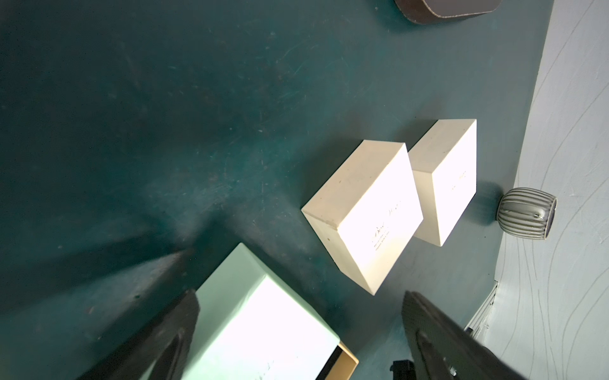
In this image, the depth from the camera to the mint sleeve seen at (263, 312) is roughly 10.3 centimeters.
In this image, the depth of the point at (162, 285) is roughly 10.9 centimeters.
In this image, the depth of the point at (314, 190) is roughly 15.6 centimeters.
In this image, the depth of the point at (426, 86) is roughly 21.5 centimeters.
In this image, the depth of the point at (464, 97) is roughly 26.9 centimeters.
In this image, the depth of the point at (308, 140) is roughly 14.4 centimeters.
